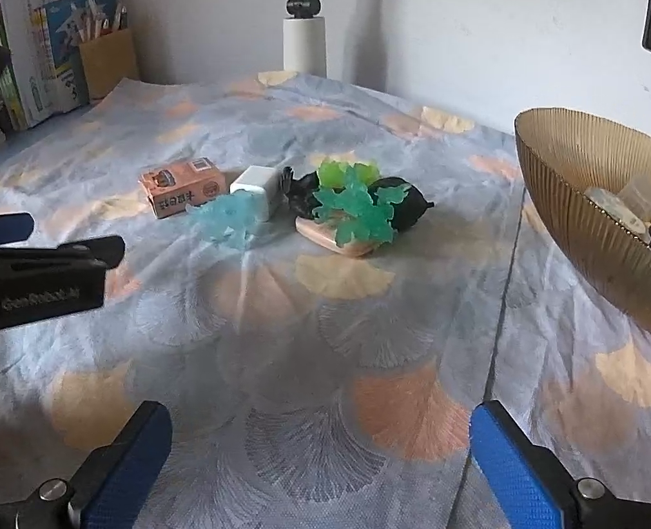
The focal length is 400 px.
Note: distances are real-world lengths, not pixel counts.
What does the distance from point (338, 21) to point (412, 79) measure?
11.7 centimetres

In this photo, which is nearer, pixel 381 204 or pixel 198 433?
pixel 198 433

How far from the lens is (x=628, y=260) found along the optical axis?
13.9 cm

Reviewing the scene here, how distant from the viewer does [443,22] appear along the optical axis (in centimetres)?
37.1

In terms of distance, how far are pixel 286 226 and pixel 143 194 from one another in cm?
13.1

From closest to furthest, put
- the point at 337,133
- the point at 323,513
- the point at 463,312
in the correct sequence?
the point at 323,513 → the point at 463,312 → the point at 337,133

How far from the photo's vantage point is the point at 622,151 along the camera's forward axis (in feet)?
0.93

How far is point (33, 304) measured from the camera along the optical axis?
0.11 meters

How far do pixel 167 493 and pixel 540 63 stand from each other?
47.6 centimetres

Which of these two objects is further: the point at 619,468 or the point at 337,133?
the point at 337,133

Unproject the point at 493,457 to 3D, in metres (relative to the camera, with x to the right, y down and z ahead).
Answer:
(0.046, 0.051, 0.091)

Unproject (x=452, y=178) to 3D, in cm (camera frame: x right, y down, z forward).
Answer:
(10.4, -7.2, 31.0)

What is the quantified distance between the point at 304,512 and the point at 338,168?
0.22m

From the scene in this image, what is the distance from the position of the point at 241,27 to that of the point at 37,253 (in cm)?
48.7

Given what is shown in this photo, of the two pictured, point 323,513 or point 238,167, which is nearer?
point 323,513

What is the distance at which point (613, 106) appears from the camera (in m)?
0.32

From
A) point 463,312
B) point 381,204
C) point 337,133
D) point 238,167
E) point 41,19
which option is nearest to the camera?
point 463,312

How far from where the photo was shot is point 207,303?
0.653 feet

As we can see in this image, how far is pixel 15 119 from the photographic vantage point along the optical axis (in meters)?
0.49

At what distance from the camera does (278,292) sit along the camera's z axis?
0.677ft

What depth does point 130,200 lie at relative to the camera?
0.29m

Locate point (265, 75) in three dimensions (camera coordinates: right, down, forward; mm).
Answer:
(-66, -214, 411)

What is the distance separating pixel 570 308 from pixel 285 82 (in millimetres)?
350
